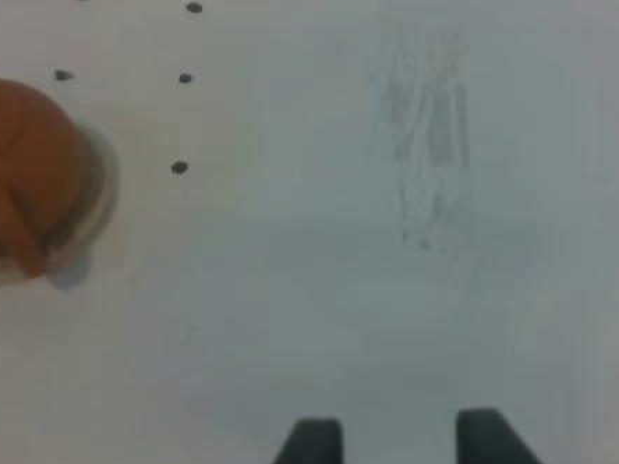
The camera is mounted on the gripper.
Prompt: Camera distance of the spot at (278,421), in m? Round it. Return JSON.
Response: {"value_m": 0.38}

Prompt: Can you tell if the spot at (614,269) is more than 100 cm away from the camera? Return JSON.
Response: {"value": false}

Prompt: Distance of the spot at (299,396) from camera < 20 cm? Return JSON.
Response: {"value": false}

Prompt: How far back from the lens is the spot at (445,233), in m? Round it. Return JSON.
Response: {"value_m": 0.43}

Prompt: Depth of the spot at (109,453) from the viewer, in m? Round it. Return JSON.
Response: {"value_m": 0.37}

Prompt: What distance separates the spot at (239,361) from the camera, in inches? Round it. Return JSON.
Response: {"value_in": 16}

